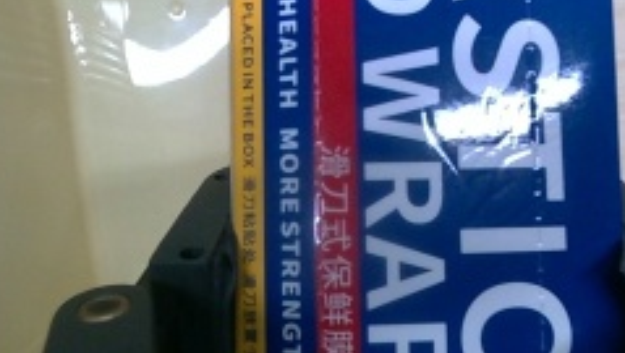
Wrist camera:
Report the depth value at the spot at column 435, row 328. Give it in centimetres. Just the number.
7.8
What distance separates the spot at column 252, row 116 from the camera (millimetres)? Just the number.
82
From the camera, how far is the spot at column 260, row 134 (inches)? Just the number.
3.2
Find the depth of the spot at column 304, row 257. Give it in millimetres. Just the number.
80
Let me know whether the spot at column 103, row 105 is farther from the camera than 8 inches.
yes
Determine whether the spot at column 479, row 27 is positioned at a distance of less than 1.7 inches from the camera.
no
